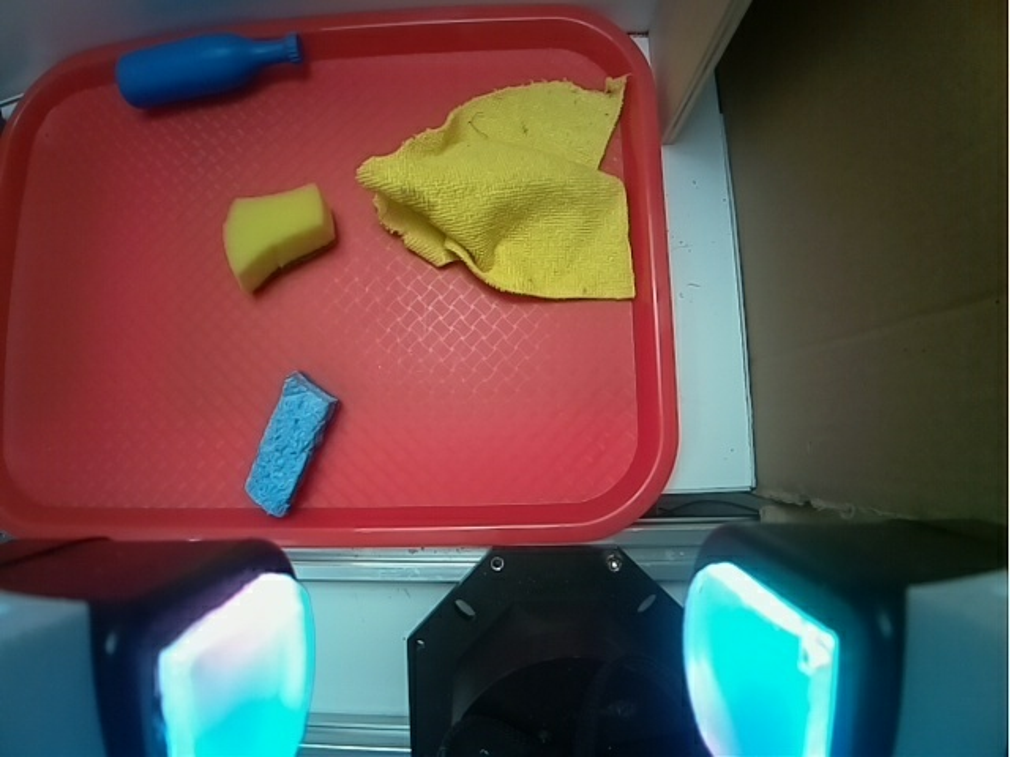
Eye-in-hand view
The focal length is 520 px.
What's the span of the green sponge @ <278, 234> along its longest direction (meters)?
0.060 m
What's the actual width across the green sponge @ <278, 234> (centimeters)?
3.6 cm
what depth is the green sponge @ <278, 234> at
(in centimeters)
26.7 cm
